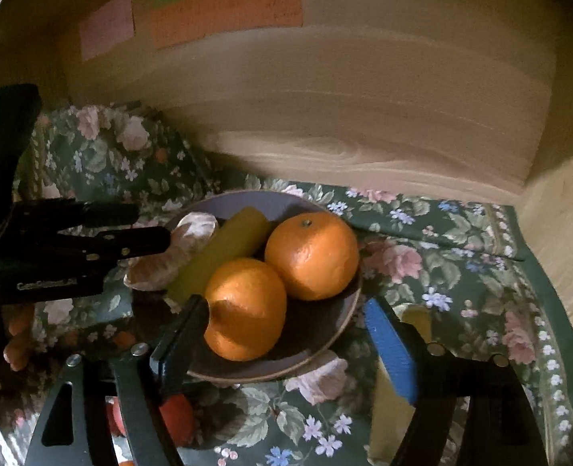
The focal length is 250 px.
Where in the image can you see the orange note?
(229, 11)

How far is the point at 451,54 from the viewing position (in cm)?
16.2

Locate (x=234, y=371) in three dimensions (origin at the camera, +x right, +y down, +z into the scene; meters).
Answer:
(-0.033, 0.087, 0.135)

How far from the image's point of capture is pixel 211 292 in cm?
12.8

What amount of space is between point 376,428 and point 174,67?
0.41m

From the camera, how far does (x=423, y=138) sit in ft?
0.79

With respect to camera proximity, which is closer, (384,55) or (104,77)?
(384,55)

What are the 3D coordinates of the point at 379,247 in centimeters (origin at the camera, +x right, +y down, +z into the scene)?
(9.0, 1.4, 22.7)

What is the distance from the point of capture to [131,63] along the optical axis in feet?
0.81

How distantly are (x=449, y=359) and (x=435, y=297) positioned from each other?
0.460 feet

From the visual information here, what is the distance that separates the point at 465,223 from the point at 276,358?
0.815ft

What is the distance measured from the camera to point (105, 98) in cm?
29.5

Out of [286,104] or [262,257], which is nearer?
[262,257]

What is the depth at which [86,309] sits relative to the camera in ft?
0.58

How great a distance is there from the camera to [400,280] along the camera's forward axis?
0.20 metres

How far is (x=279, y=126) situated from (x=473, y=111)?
0.24 meters

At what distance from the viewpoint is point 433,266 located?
204 mm

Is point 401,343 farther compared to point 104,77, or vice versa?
point 104,77
